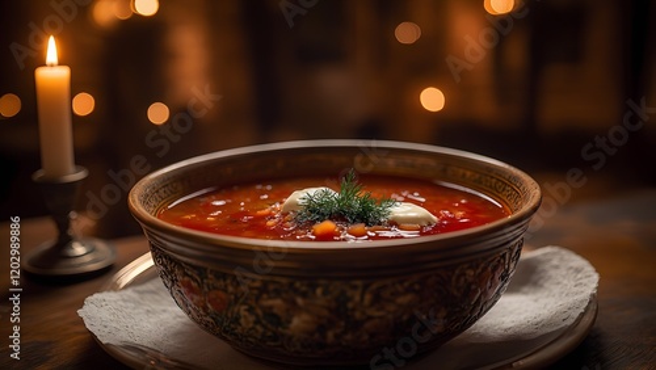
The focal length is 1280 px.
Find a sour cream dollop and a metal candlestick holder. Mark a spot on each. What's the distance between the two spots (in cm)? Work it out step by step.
Sour cream dollop: at (395, 211), depth ~ 62.0 cm
Metal candlestick holder: at (66, 242), depth ~ 74.3 cm
Difference in the image plane ~ 18.5 cm
Depth difference = 74.3 - 62.0 = 12.3 cm
Distance = sqrt(difference in the image plane**2 + depth difference**2) = sqrt(18.5**2 + 12.3**2) = 22.2 cm
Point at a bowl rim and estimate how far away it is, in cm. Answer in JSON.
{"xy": [332, 246], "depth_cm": 53.6}
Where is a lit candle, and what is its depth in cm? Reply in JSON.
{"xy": [54, 116], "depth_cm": 74.4}
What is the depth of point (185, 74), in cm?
95.8
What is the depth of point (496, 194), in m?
0.668
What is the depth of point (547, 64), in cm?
95.3
